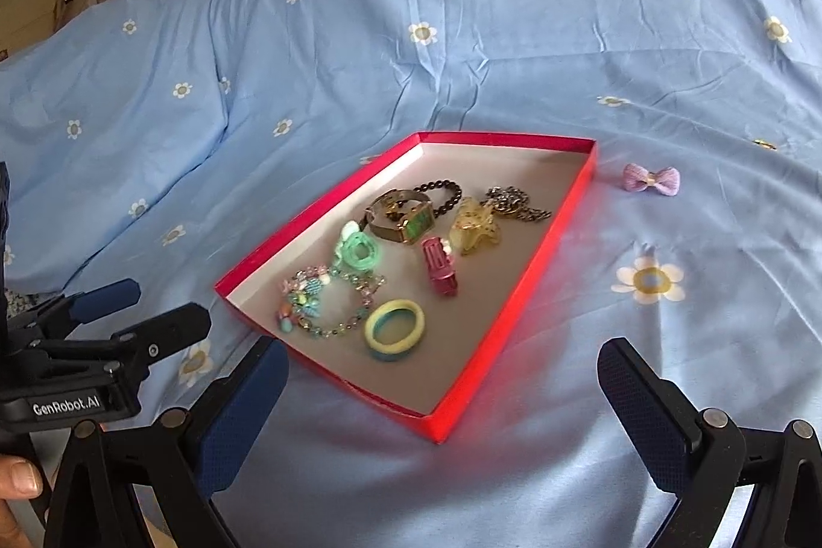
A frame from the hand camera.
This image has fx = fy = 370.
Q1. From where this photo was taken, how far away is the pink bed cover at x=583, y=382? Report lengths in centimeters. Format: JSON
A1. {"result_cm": null}

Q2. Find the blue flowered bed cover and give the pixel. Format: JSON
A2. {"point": [674, 360]}

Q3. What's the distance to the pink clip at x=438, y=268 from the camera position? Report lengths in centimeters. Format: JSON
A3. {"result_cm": 23.7}

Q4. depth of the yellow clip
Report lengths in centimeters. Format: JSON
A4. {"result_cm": 26.1}

